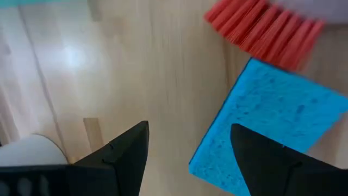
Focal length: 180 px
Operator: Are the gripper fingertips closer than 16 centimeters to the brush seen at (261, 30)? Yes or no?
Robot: Yes
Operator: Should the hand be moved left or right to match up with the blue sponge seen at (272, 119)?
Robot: Right
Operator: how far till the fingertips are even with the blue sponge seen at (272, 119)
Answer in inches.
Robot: 0.4 inches
